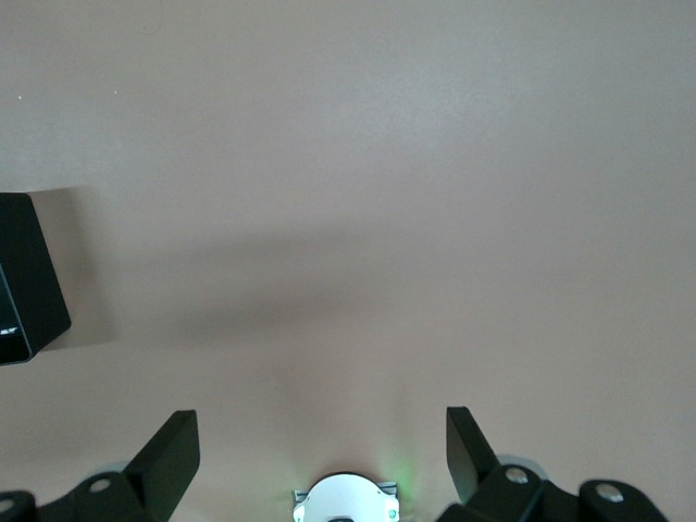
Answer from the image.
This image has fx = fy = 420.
Query: The box located at (x=27, y=272) — depth?
Result: Roughly 593 mm
Query: Tell me which of pixel (x=220, y=384) and pixel (x=137, y=138) is more distant from the lens.
Result: Pixel (x=220, y=384)
Query: How far off is pixel (x=312, y=177) from whoever took this picture?
Result: Roughly 624 mm
Query: For this image, is pixel (x=256, y=367) less than 290 mm away from the camera? Answer yes or no.
Result: No
